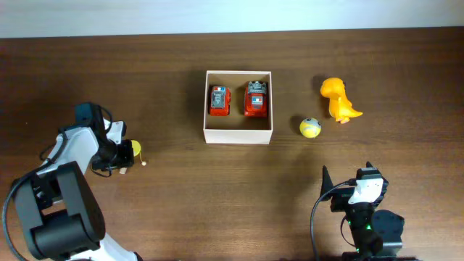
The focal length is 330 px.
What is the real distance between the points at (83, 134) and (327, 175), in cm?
52.0
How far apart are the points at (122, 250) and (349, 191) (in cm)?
47.8
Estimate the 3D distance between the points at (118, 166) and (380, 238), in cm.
61.3
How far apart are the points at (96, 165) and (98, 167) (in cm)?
0.7
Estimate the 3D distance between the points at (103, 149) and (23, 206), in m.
0.290
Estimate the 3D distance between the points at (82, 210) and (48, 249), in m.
0.071
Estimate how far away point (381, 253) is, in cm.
59.9
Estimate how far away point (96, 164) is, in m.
0.839
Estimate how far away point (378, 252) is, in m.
0.596
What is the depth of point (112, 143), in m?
0.799
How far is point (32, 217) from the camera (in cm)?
46.6
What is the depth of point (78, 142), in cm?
59.4
